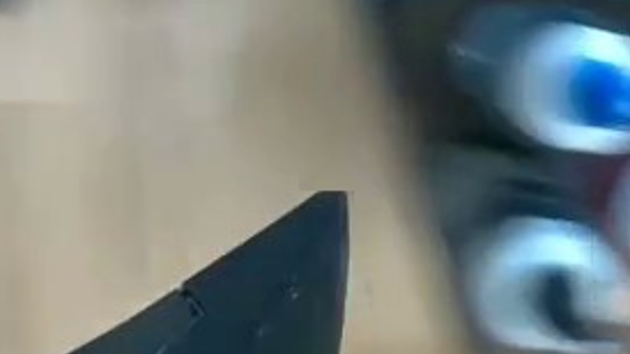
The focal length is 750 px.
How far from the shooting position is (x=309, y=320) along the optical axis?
0.274 feet

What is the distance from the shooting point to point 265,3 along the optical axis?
0.245m

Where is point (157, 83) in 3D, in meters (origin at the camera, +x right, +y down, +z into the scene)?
(-0.049, -0.030, 0.251)

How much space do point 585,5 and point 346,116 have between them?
90mm

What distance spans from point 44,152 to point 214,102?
0.183 feet

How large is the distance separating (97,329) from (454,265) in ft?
0.398

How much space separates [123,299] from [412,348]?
0.327 feet

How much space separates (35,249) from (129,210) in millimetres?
32

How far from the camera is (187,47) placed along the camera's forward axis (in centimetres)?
24.8

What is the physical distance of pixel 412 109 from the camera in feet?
0.819

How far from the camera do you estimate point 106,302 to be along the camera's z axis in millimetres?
267

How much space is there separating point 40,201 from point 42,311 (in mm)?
37

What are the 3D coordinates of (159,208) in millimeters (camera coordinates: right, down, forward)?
(-49, 9, 260)

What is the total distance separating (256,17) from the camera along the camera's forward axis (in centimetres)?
24.6

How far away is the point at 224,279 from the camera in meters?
0.080

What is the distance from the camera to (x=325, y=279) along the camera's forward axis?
8.8cm

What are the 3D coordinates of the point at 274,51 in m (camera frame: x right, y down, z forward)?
(-0.012, -0.041, 0.248)

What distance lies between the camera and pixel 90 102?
0.253 meters
